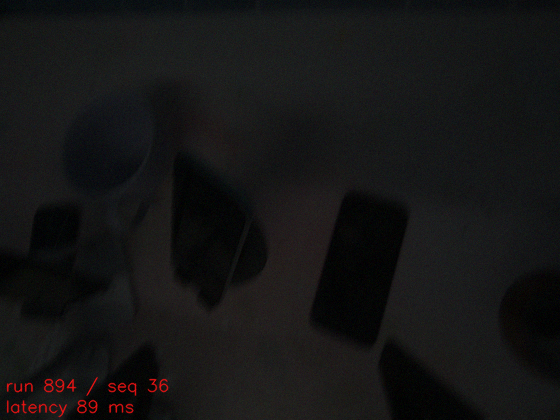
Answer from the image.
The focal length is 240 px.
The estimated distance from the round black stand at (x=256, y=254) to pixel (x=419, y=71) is twenty-nine centimetres.
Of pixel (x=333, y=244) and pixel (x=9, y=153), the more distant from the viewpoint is pixel (x=9, y=153).
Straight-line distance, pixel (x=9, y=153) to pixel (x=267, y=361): fifty-one centimetres.
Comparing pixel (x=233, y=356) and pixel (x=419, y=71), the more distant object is pixel (x=419, y=71).
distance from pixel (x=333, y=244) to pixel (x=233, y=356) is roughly seventeen centimetres
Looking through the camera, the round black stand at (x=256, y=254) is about twenty-eight centimetres away.
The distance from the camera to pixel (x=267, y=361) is twenty-six centimetres.
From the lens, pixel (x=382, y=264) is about twenty-six centimetres away.
